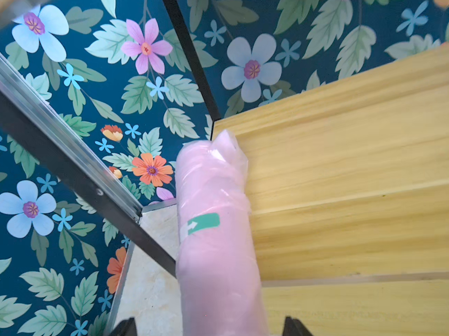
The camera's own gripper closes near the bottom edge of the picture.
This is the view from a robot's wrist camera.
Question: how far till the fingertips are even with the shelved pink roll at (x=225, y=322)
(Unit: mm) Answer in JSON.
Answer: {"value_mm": 9}

